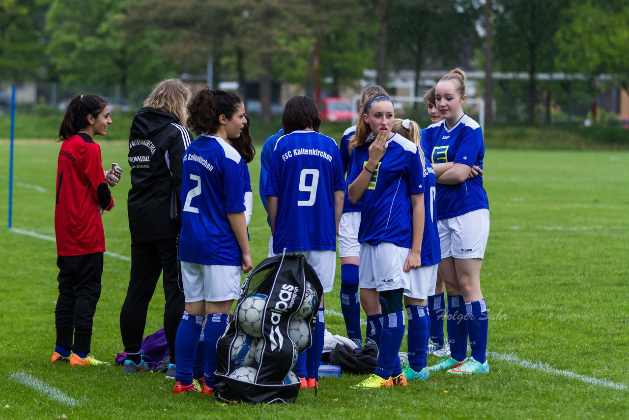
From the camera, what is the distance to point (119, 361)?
11664mm

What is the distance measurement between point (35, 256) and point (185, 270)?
41.0ft

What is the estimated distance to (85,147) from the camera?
1136 cm

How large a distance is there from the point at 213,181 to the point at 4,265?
11.5 meters

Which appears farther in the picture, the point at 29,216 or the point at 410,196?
the point at 29,216

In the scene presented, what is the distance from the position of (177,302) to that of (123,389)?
2.79 feet

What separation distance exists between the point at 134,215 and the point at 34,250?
12367 mm

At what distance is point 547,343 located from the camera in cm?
1248

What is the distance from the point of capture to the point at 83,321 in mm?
11664

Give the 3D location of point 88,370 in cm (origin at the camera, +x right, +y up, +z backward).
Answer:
(-162, -115, -1124)

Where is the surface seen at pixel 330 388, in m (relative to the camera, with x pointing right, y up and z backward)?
(0.10, -1.16, -10.21)

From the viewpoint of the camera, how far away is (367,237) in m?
9.98

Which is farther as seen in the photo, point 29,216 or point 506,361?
point 29,216

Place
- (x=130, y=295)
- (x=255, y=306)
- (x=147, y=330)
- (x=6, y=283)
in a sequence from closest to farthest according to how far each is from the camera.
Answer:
(x=255, y=306) < (x=130, y=295) < (x=147, y=330) < (x=6, y=283)

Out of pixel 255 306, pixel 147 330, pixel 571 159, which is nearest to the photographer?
pixel 255 306

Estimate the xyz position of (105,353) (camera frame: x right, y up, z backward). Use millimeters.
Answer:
(-1675, -1151, -12531)

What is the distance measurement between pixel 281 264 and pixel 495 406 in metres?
1.55

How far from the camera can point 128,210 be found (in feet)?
35.5

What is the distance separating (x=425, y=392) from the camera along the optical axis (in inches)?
384

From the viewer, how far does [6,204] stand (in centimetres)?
3469

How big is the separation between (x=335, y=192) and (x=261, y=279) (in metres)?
0.87

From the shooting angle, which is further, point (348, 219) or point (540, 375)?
point (348, 219)

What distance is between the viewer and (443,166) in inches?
423
